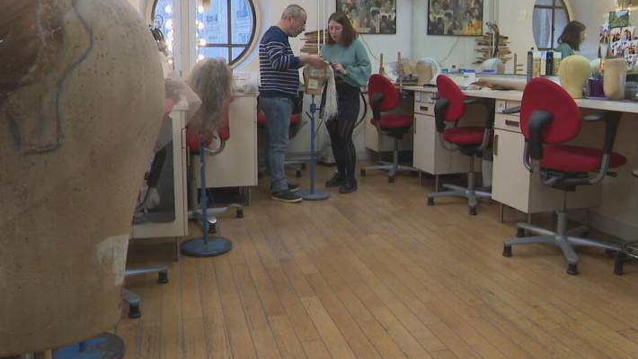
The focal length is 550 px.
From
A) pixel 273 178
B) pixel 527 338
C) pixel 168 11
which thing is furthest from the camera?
pixel 273 178

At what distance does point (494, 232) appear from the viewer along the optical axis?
3.71 metres

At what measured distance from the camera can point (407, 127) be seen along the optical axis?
5.11 metres

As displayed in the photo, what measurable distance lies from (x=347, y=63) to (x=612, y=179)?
212 centimetres

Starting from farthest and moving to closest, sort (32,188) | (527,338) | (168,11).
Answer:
(168,11) → (527,338) → (32,188)

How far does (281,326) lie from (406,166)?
353 cm

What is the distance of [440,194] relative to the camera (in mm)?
4404

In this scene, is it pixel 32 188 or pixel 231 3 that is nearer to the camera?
pixel 32 188

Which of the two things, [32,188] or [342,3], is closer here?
[32,188]

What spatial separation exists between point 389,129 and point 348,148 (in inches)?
21.1

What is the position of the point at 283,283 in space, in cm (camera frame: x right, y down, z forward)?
(-18, 51, 277)

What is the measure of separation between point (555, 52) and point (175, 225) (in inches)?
122

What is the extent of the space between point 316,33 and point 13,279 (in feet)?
19.0

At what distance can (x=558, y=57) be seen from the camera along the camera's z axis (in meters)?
4.24

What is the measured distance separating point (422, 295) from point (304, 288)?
21.9 inches

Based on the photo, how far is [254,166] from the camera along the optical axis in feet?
13.6

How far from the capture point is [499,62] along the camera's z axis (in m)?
5.09

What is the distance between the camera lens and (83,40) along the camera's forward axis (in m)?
0.57

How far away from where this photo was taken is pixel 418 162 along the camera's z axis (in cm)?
504

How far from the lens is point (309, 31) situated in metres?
6.18

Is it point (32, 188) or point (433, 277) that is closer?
point (32, 188)

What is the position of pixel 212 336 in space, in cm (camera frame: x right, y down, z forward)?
(-43, 62, 222)

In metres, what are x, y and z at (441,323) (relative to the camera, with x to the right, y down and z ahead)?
(0.50, 0.59, 2.36)
